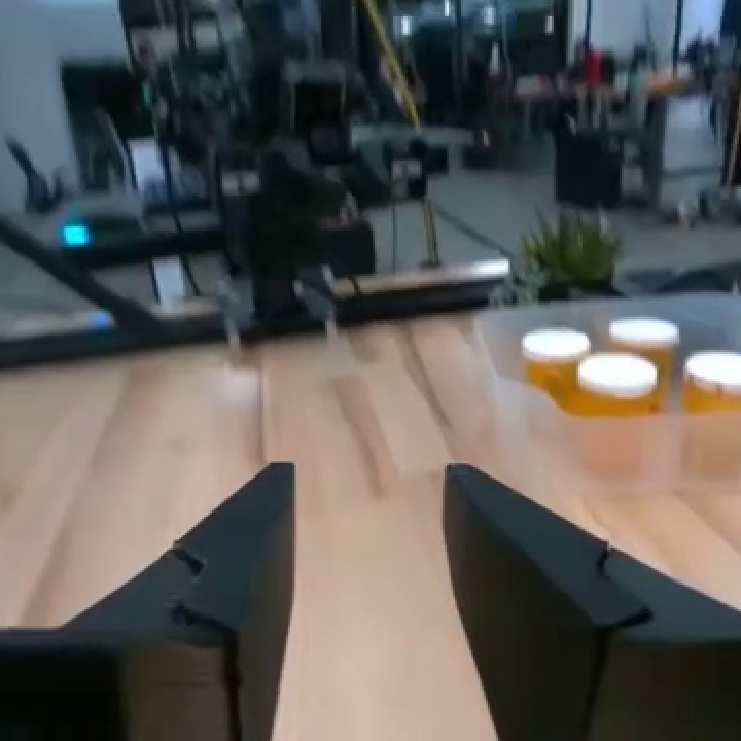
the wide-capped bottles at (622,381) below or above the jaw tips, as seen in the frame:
above
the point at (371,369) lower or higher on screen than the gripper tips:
higher
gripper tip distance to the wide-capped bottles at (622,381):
13 inches
